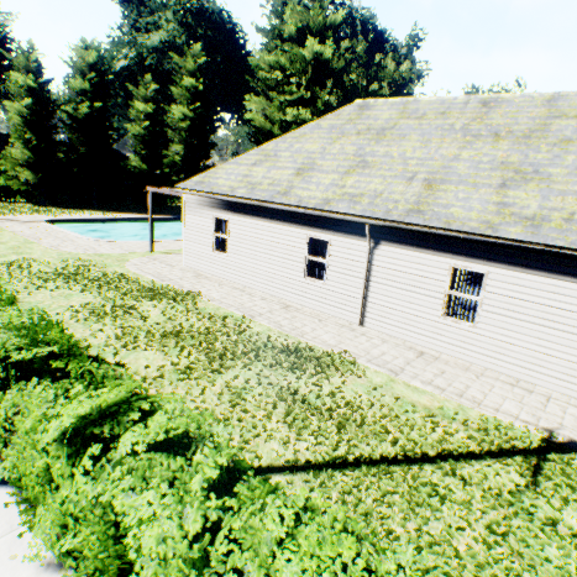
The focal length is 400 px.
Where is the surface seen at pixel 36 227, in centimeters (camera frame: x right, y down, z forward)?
(-1469, -353, 2468)

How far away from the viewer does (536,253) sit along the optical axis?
8872 millimetres

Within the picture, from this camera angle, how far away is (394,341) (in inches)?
449

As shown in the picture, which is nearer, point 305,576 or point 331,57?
point 305,576

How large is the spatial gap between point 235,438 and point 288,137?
13660mm

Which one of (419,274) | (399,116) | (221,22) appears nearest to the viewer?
(419,274)

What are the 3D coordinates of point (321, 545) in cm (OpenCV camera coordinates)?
(25, 189, 286)

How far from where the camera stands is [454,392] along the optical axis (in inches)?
341

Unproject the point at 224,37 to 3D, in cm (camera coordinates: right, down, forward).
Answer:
(-831, -3318, 5381)

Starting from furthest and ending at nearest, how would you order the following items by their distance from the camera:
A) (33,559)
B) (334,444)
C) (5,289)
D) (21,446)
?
(5,289) > (334,444) > (21,446) > (33,559)

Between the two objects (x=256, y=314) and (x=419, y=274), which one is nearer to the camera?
(x=419, y=274)

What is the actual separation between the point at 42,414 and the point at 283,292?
10483 mm

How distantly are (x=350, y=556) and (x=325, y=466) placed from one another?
3.49 metres

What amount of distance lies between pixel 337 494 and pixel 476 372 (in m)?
5.92

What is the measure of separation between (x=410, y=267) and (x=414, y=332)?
192 centimetres

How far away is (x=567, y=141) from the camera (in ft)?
34.4

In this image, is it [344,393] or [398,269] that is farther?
[398,269]

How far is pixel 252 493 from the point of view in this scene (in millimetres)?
3240

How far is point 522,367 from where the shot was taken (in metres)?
9.42

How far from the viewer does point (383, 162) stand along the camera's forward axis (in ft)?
43.0

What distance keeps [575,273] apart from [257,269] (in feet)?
33.9

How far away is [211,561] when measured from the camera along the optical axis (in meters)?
2.67

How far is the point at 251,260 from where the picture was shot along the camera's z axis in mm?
15506
